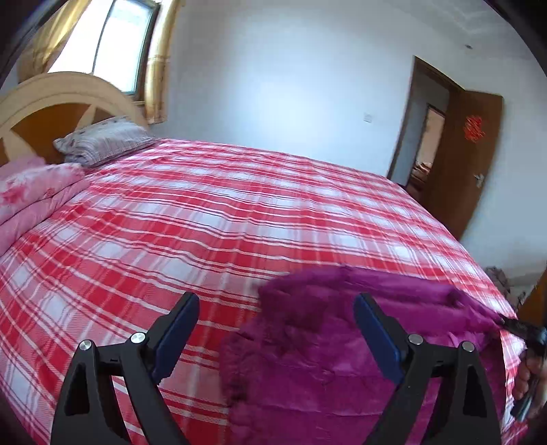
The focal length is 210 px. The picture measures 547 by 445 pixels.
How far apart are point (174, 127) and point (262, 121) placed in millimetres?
1009

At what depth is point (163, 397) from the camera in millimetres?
147

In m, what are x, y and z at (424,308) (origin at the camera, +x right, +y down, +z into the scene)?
(0.259, 0.127, 0.283)

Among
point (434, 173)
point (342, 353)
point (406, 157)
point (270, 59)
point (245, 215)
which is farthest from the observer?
point (406, 157)

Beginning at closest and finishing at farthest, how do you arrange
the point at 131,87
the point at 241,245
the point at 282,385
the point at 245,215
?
the point at 282,385 → the point at 241,245 → the point at 245,215 → the point at 131,87

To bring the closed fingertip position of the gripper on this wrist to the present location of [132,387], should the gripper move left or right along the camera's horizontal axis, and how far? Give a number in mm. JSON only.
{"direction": "left", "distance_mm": 44}

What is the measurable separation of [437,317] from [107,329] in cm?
50.4

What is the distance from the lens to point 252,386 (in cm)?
17.8

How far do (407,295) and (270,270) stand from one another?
0.832 feet

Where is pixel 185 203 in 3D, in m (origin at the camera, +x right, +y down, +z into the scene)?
(-0.224, -0.080, 0.486)

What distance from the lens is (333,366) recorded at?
0.679 feet

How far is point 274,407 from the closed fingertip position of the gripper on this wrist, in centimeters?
14.2

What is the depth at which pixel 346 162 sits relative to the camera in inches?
84.29

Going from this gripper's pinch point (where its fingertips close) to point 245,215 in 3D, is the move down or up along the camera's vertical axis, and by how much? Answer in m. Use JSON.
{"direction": "up", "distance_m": 0.082}

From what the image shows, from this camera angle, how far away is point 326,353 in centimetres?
22.0

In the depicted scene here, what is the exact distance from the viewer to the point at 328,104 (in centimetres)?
181.0

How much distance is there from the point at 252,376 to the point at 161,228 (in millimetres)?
336

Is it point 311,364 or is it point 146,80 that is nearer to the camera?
point 311,364

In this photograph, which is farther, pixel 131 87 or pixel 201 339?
pixel 131 87

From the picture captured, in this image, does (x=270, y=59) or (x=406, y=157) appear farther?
(x=406, y=157)

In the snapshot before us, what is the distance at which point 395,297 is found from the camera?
31.2cm

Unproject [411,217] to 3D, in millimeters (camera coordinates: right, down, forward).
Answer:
(541, -72, 708)

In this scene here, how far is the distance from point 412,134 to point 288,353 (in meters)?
4.544

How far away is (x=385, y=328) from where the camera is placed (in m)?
0.076

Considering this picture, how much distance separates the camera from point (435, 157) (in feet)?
6.918

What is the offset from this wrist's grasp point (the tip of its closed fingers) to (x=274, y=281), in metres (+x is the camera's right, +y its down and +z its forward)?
(-0.001, 0.036, 0.190)

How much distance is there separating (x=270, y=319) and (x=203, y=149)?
1.061 metres
